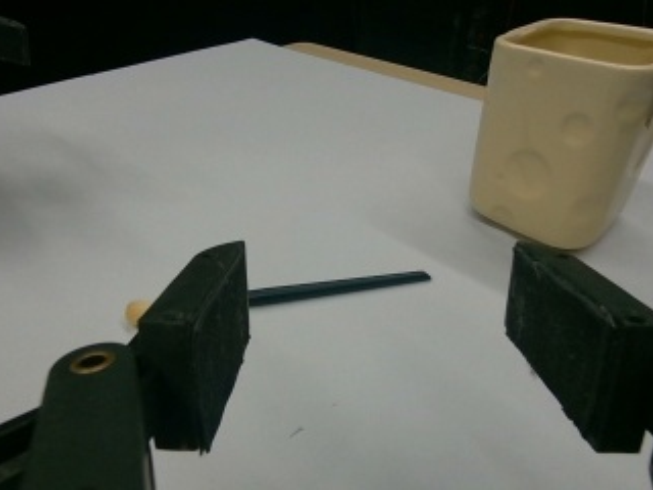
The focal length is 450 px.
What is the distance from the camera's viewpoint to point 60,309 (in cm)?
23.9

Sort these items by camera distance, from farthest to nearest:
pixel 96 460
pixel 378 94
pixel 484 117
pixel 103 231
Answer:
pixel 378 94, pixel 103 231, pixel 484 117, pixel 96 460

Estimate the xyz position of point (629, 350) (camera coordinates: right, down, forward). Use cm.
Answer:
(4.5, 1.6, 6.5)

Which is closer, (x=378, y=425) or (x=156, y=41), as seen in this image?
(x=378, y=425)

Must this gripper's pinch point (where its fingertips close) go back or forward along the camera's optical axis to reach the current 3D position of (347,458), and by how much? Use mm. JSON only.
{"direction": "forward", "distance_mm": 56}

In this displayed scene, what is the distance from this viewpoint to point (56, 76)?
1.10 meters

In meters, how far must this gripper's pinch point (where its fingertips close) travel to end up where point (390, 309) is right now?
0.12

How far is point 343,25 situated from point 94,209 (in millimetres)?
1488

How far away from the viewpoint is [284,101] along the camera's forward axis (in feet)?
1.56

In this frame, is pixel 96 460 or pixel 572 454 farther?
pixel 572 454

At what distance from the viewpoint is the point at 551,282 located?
0.08m

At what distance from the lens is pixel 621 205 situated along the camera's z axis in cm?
25.7

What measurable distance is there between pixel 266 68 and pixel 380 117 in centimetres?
21.2

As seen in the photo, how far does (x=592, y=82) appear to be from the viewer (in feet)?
0.65

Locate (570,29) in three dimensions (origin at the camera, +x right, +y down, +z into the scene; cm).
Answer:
(14.7, -13.0, 26.1)

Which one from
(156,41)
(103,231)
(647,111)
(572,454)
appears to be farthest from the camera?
(156,41)

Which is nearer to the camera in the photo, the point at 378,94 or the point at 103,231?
the point at 103,231

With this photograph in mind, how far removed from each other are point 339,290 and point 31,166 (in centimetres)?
29.8

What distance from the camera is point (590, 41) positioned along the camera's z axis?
257 millimetres

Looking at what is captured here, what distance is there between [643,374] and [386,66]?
2.061ft

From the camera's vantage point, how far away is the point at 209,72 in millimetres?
557

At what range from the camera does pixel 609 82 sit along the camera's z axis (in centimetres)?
19.4

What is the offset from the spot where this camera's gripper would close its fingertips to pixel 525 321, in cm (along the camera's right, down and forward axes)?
(2.9, 1.0, -2.1)

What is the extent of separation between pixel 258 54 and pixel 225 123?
240 mm

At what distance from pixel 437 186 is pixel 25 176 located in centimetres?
32.3

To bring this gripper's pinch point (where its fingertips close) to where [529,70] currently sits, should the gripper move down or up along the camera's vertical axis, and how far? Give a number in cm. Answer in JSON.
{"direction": "up", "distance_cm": 9.3}

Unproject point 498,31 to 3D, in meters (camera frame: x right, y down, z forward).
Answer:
(0.740, -0.913, 1.864)
